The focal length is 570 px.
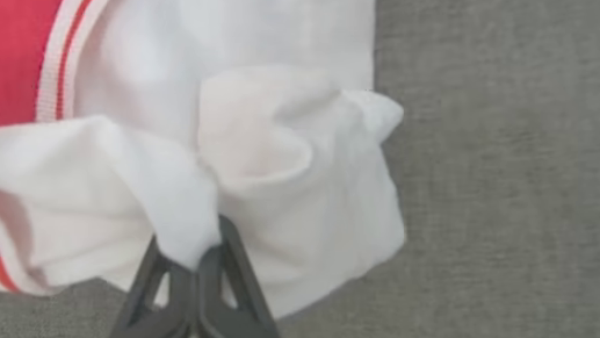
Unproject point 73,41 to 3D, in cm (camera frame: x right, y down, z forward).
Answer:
(-6.4, -3.7, 15.5)

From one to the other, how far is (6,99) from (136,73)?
0.159ft

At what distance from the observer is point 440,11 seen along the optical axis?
0.552ft

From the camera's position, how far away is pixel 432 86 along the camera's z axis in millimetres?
170

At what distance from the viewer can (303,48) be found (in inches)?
6.06

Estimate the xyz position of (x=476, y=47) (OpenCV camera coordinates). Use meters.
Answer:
(0.046, -0.033, 0.168)

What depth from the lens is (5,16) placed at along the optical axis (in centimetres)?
16.8

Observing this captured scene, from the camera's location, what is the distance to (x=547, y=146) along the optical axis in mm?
166

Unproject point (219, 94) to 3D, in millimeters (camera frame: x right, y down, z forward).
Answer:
(-18, -16, 126)

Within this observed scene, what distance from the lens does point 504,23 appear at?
16.6 centimetres

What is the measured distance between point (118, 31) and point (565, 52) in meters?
0.117

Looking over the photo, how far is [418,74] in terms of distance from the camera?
170 mm

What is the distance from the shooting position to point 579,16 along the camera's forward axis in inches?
6.34

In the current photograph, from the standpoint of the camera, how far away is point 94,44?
0.154 meters

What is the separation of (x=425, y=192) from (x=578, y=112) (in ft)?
0.138

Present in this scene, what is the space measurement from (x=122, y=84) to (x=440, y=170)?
0.091m
